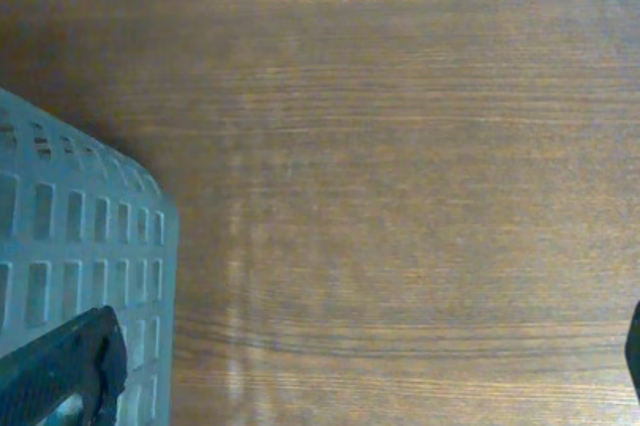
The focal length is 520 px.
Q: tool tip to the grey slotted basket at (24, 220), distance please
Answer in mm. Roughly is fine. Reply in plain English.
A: 195 millimeters in a straight line.
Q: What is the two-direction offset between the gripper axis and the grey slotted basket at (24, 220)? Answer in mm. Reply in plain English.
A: Move the gripper 152 millimeters left and 51 millimeters down.
